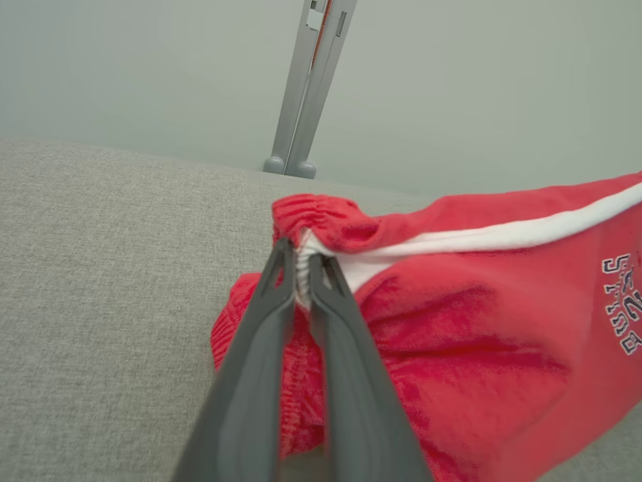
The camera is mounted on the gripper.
Depth check: is the spot at column 48, row 61 in front of the spot at column 227, row 276 from the camera's point of view? Yes or no?
=> No
Depth ordering question: the grey post at column 308, row 88 in front of the spot at column 134, row 358 relative to the camera? Yes or no?
=> No
Check if the spot at column 629, row 128 is closer to camera than the spot at column 130, row 138. Yes or no?
=> No
Say whether the spot at column 138, row 120 is located less than 8.8 inches from the camera that shot this. Yes or no?
=> No
Range to the spot at column 243, row 74? (in inches) No need to be exact.
=> It's roughly 20 inches from the lens.
